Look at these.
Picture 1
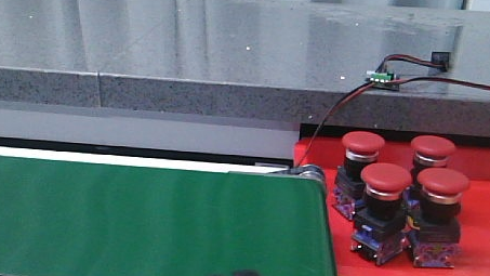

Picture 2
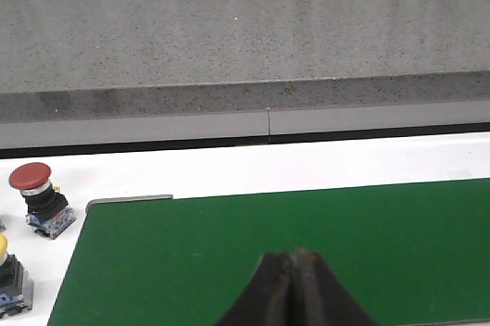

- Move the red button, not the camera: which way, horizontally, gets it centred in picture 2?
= right
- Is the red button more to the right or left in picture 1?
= right
